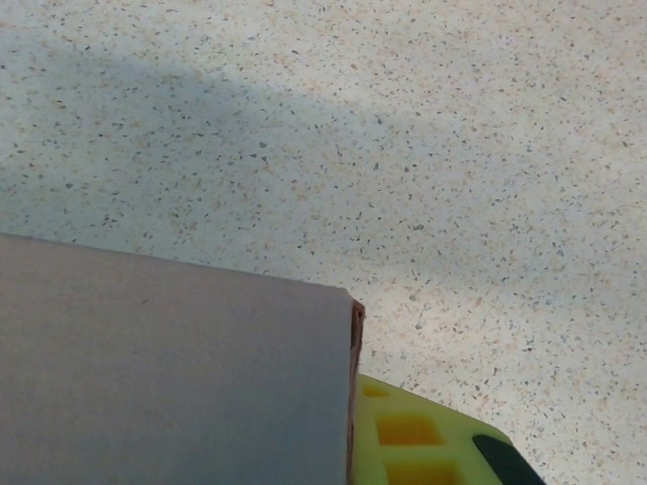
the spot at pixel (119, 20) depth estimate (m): 0.24
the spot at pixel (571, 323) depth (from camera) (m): 0.26
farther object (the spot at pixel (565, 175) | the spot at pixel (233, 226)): spot at pixel (565, 175)
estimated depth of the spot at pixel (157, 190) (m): 0.23
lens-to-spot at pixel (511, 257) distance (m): 0.26
